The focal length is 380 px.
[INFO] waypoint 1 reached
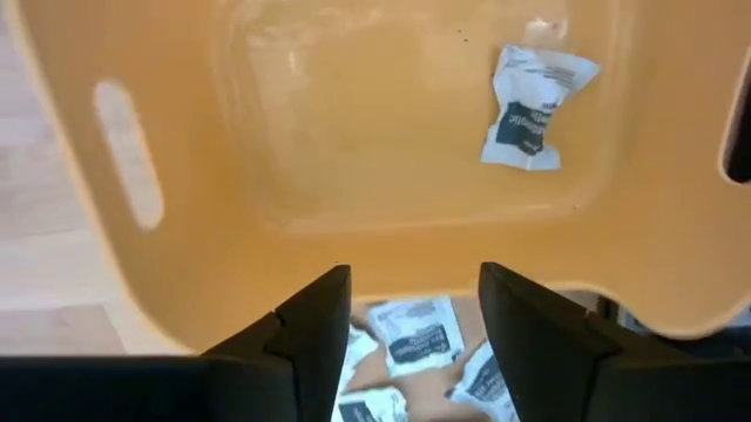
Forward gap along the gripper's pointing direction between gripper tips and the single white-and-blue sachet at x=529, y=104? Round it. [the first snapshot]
8 centimeters
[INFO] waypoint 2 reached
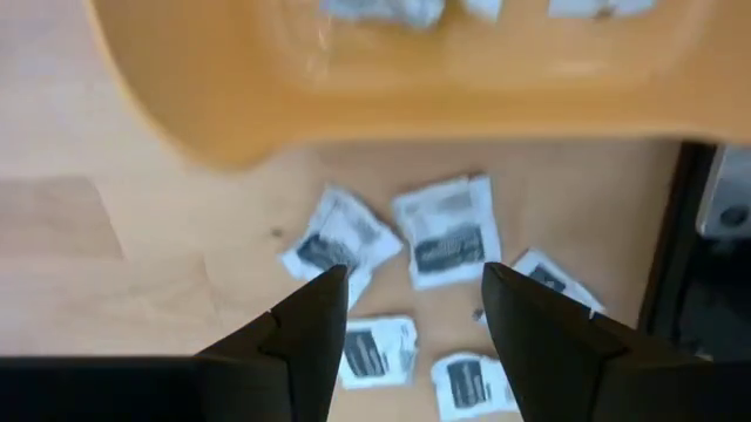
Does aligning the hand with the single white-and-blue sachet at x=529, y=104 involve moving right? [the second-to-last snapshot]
yep
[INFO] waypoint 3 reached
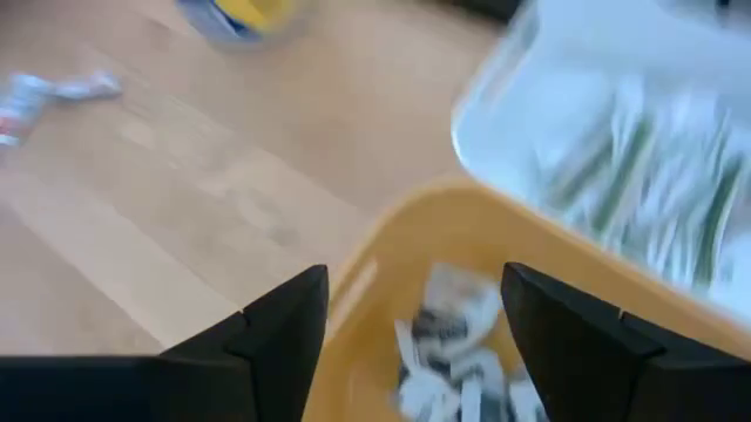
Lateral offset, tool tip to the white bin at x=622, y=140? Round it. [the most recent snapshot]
13 centimeters right
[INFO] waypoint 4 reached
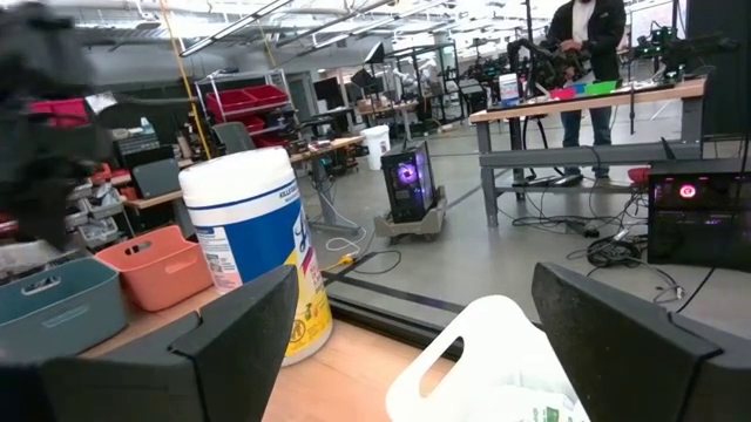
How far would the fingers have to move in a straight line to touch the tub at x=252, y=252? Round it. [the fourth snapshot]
25 centimeters
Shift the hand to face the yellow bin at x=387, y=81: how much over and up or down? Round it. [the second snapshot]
1 centimeter left / 5 centimeters up
